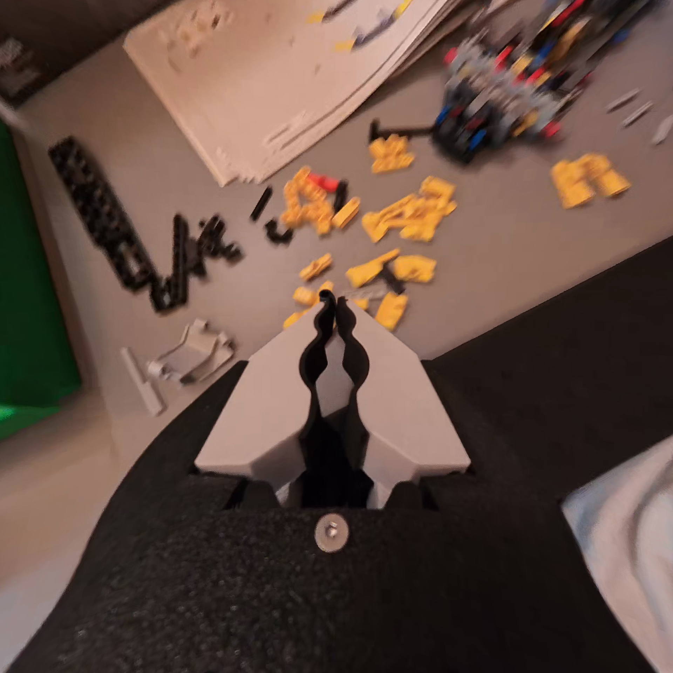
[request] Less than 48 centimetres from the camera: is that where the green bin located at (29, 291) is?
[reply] Yep
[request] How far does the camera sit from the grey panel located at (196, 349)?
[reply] Approximately 19.8 centimetres
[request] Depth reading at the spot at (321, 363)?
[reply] Approximately 11.1 centimetres
